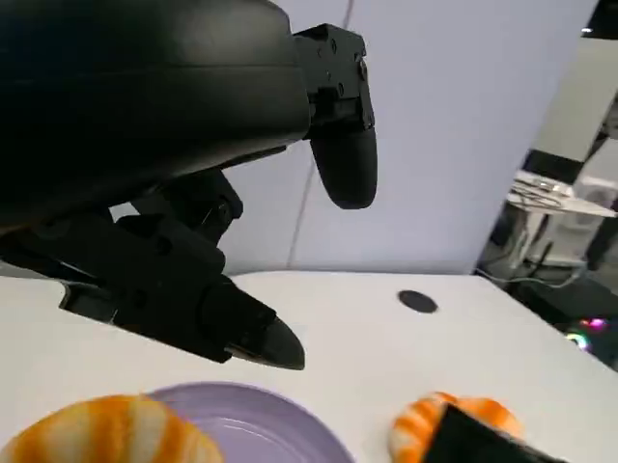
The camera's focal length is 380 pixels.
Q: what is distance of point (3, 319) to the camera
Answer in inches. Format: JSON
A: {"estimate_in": 14.5}
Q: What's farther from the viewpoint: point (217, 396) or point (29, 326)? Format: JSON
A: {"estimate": "point (29, 326)"}
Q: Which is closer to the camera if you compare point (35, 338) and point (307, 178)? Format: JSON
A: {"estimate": "point (35, 338)"}
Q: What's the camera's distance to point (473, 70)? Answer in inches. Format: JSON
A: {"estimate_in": 21.8}
